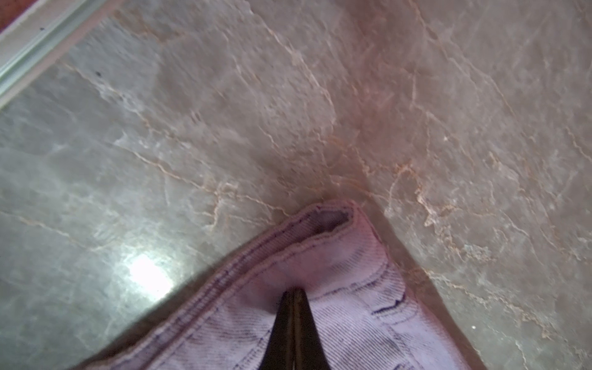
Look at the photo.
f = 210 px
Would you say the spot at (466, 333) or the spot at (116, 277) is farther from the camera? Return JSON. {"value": "spot at (466, 333)"}
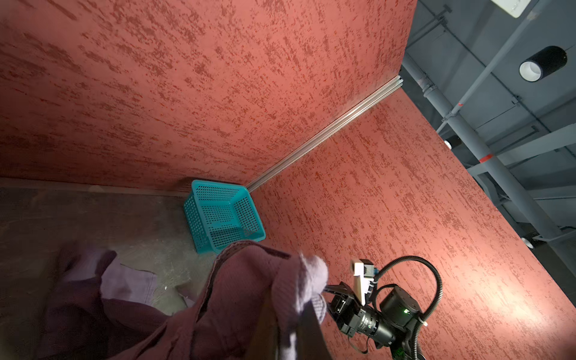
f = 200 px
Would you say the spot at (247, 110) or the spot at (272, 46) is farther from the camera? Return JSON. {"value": "spot at (247, 110)"}
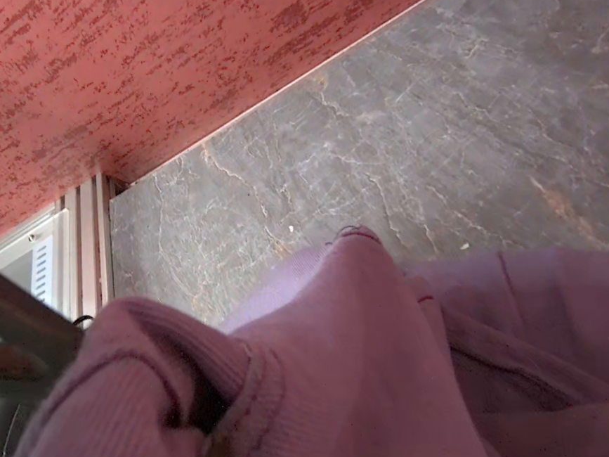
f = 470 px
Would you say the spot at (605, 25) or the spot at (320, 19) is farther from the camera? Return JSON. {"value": "spot at (320, 19)"}
